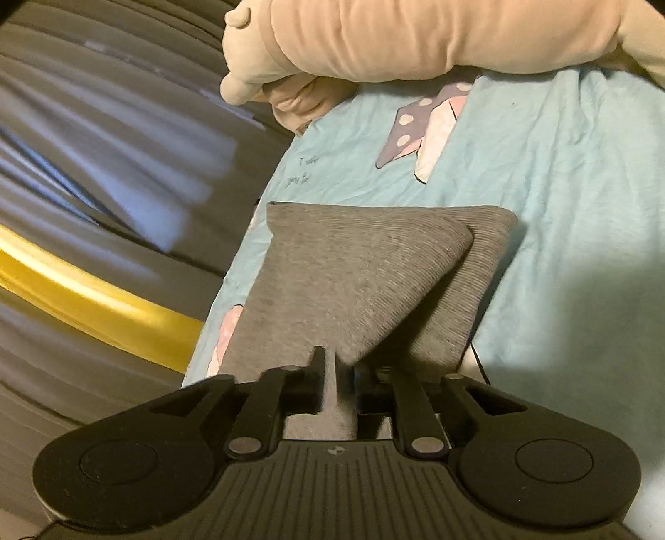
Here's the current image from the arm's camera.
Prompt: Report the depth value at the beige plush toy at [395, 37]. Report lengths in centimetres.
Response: 20.0

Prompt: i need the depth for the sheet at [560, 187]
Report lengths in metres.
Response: 0.127

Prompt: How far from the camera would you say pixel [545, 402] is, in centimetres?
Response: 10.0

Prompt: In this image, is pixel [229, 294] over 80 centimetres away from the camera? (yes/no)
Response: No.

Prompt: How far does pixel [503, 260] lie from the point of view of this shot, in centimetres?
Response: 13.6

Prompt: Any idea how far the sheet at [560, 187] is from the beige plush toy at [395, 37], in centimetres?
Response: 18.8

